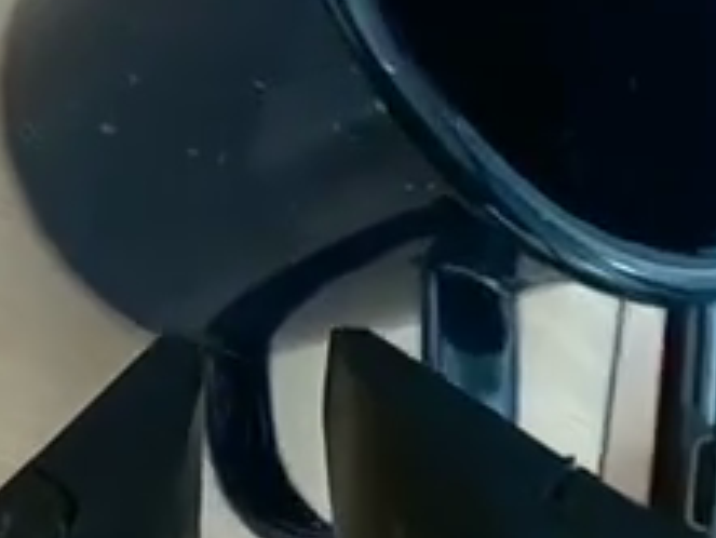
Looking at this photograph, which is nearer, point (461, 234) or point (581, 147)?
point (461, 234)

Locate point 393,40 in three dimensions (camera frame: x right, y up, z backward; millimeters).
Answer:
(3, 23, -108)

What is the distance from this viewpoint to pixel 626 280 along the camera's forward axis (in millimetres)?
120

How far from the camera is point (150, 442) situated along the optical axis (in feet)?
0.25

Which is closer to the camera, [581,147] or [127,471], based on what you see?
[127,471]

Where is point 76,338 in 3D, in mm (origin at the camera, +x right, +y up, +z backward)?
(-48, -12, -173)

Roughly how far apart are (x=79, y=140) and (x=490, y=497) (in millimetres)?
104

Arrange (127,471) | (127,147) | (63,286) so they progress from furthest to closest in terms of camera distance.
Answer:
(63,286), (127,147), (127,471)

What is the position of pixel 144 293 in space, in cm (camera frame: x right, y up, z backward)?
(-3.5, -0.4, -17.0)

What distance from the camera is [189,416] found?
0.268ft

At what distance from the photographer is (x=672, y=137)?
0.17 meters

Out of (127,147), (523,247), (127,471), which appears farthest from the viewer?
(127,147)

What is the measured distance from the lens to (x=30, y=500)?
0.07m

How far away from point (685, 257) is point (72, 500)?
0.08 meters

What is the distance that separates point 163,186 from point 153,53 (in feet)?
0.07

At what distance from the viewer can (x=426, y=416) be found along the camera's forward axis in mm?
84

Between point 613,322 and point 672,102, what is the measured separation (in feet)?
0.34

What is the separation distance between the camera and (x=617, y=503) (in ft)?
0.24

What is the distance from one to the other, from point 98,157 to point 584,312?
0.14 m

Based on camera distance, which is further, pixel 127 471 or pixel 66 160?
pixel 66 160

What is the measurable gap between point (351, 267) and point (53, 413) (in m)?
0.06

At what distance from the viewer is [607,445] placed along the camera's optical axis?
0.821ft

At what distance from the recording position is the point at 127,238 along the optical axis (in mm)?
160
